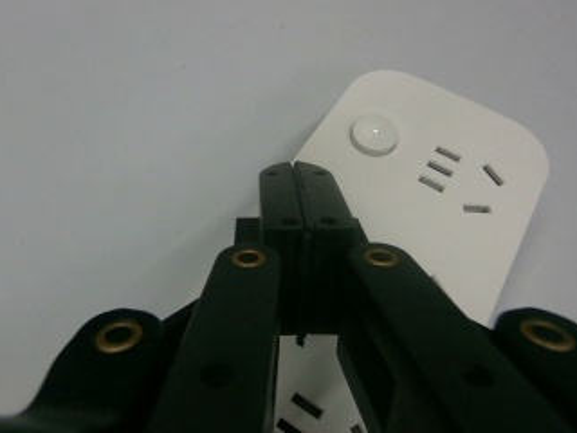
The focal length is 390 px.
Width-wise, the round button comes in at 1.5 cm.
